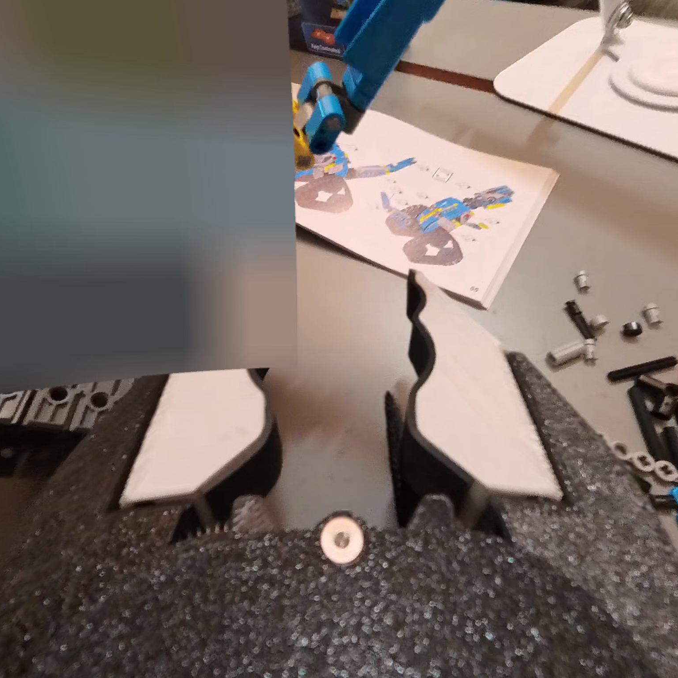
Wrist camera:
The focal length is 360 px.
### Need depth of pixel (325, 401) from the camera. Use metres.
0.184

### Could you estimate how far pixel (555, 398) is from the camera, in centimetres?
7.9

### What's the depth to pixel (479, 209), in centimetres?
22.7

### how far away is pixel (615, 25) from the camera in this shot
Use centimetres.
27.4

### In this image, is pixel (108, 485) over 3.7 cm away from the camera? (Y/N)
Y

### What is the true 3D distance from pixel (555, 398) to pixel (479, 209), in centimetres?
18.3

